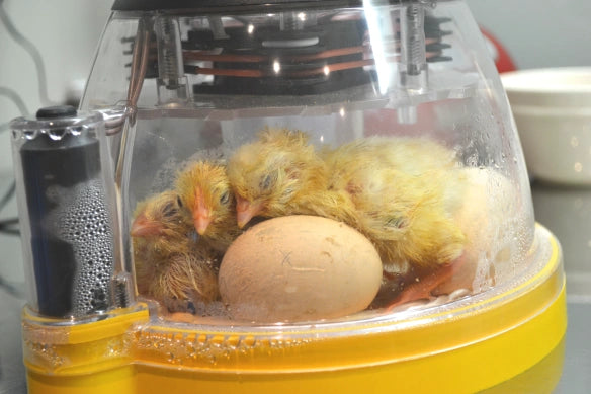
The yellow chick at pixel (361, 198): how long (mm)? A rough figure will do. 86
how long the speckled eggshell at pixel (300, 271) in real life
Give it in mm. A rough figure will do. 55
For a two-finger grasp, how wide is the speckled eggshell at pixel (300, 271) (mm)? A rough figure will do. 35
